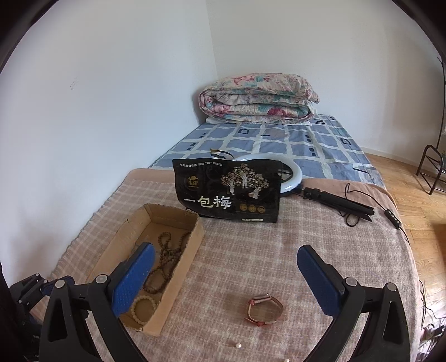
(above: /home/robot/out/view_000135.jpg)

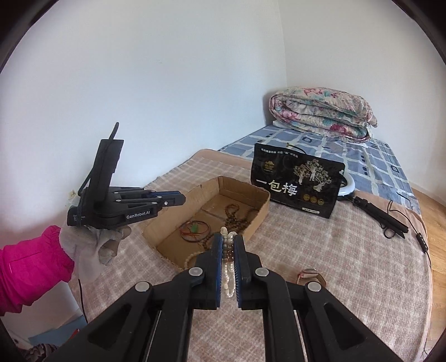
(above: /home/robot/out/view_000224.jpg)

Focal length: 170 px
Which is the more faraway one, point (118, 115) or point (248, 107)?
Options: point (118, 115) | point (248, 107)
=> point (248, 107)
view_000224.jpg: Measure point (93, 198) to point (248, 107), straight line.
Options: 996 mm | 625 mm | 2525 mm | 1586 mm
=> 996 mm
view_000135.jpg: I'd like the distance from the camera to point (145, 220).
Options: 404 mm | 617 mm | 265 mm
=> 404 mm
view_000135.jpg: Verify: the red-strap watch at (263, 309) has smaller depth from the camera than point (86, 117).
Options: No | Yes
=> Yes
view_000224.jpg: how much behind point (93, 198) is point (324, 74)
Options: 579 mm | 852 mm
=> 852 mm
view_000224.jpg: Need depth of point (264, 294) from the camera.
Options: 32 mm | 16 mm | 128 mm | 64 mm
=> 64 mm
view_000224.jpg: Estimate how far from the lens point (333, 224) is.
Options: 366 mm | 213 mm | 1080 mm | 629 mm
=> 366 mm
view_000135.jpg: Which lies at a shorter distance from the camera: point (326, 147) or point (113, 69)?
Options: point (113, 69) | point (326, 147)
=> point (113, 69)
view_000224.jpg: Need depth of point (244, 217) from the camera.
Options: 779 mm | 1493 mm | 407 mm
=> 407 mm
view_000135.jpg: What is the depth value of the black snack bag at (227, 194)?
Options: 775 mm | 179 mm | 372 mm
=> 372 mm
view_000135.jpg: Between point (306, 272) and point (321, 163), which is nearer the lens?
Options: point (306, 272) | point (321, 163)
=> point (306, 272)
